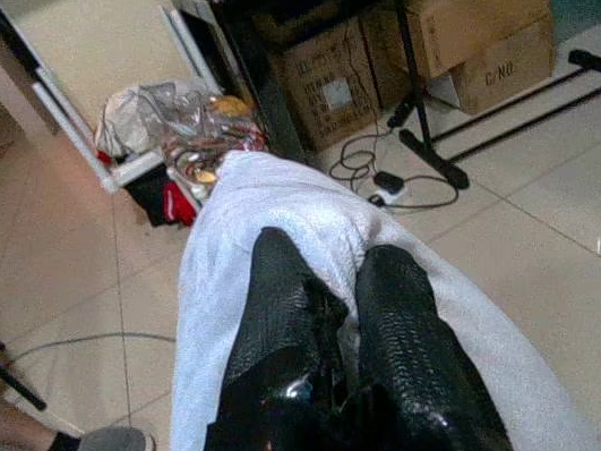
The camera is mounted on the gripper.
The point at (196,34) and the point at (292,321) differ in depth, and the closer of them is the point at (292,321).
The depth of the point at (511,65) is 4.5 feet.
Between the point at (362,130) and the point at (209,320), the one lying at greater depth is the point at (362,130).
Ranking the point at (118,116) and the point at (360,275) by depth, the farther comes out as the point at (118,116).
